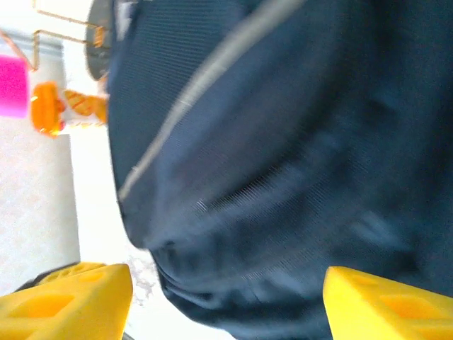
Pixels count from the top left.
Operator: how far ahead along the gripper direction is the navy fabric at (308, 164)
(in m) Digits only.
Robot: 0.041
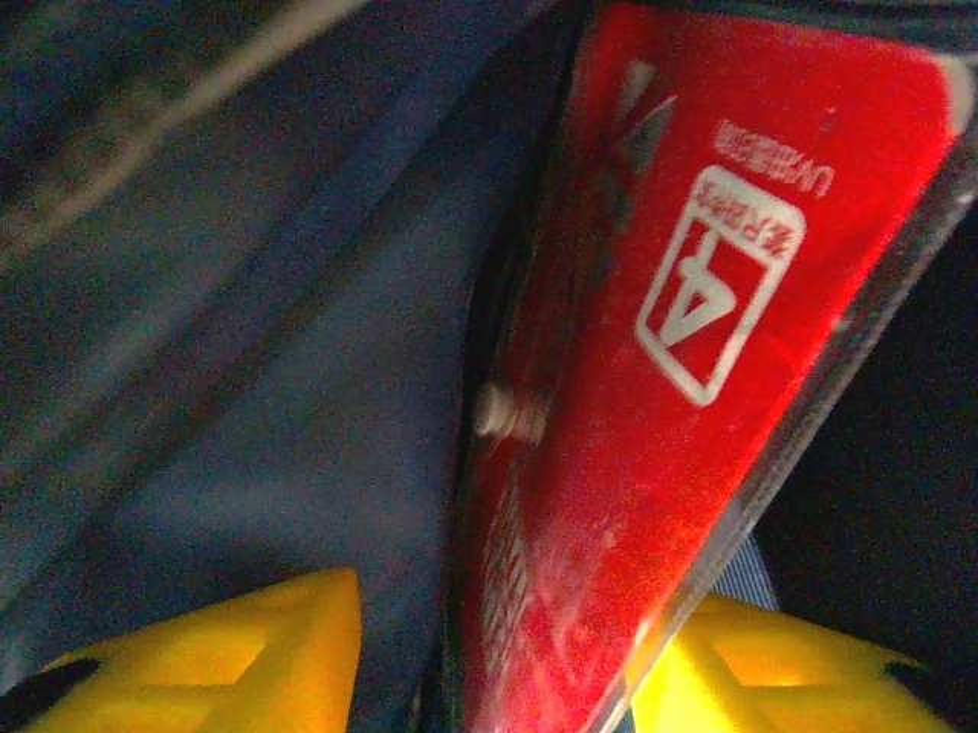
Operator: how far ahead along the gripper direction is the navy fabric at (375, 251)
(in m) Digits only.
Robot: 0.019
